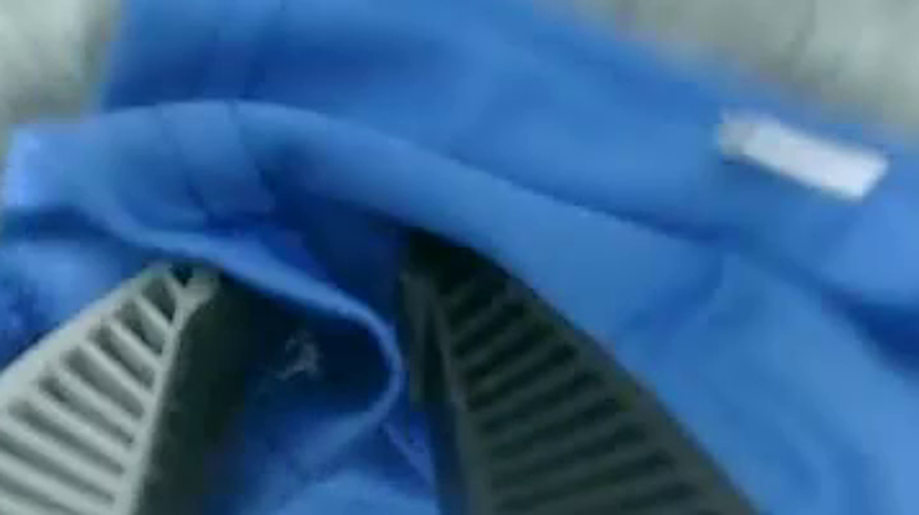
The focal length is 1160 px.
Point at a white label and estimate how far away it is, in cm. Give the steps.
Position in the image: (796, 155)
Edges: (718, 130), (878, 181)
Apparent size = √((878 - 718)² + (181 - 130)²) = 168 px
Actual size ≈ 2.1 cm
Depth = focal length · actual size / apparent size = 1160 · 2.1 / 168 = 14.5 cm
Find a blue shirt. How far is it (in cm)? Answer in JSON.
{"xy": [585, 240], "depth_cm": 13.6}
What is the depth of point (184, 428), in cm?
10.6
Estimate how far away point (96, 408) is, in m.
0.10
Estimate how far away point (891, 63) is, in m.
0.15
